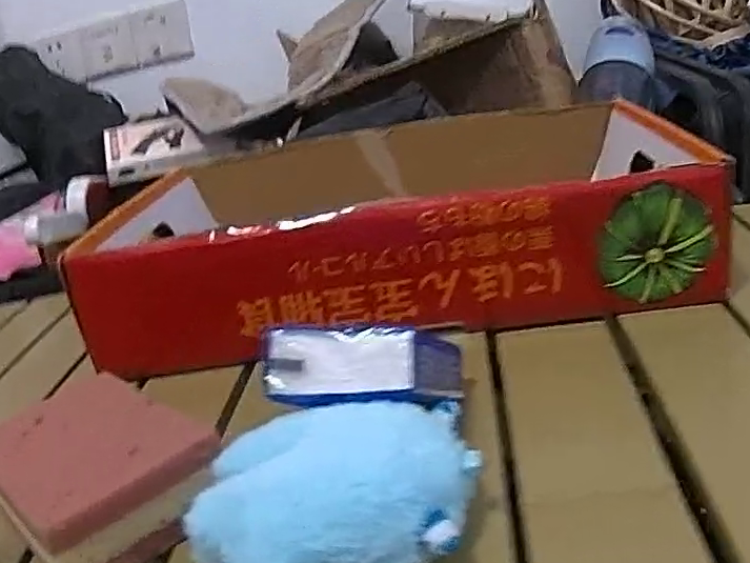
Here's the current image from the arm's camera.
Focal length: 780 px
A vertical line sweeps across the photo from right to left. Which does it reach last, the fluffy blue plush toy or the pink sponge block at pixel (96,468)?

the pink sponge block

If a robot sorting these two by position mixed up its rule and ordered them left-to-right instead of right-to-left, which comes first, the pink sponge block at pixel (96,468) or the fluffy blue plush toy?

the pink sponge block

